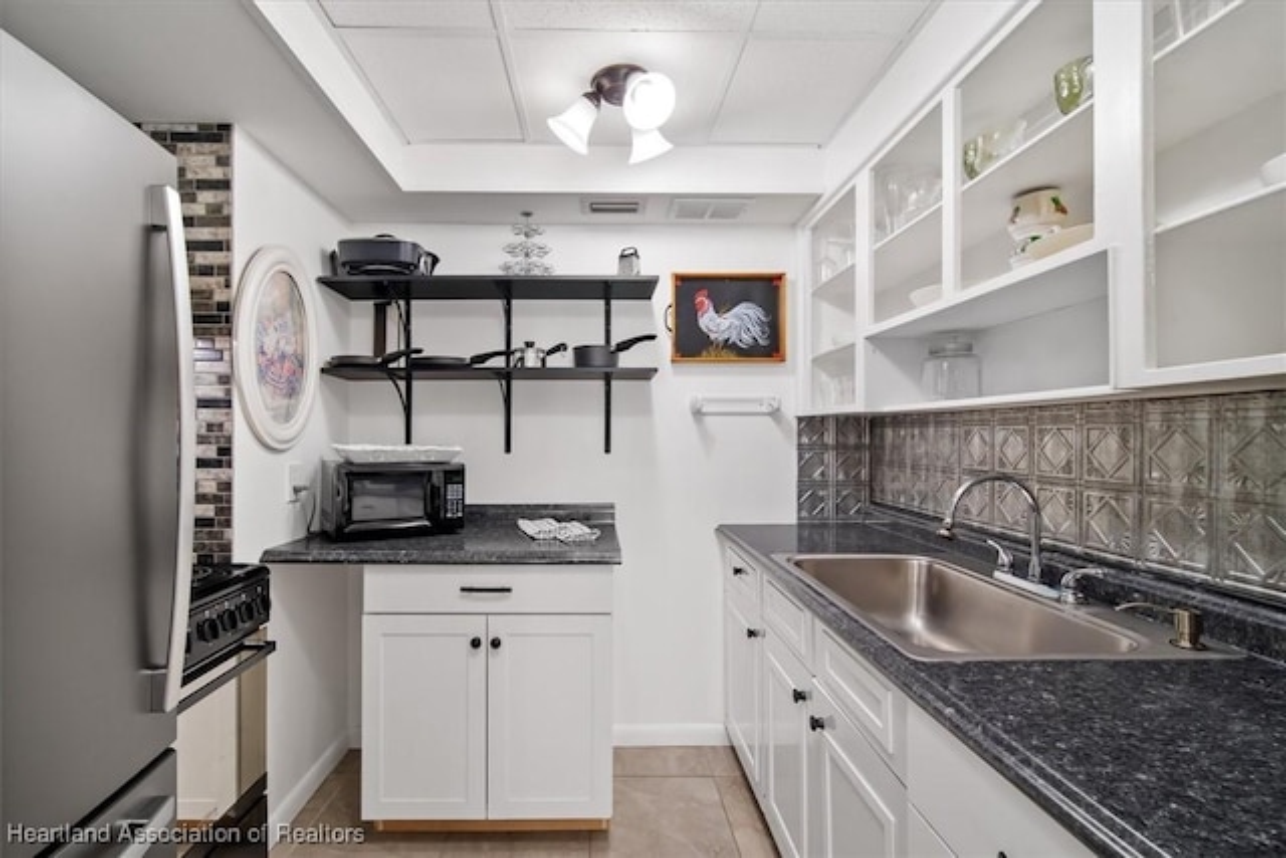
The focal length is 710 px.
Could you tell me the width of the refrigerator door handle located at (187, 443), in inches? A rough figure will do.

1 in.

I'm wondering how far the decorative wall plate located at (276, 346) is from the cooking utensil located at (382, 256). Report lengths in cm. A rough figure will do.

50 cm.

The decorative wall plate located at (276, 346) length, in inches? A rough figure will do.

26 in.

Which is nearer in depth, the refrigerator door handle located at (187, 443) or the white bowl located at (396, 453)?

The refrigerator door handle.

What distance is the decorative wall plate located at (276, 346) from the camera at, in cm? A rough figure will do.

229 cm.

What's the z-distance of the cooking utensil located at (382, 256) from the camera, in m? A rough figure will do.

2.53 m.

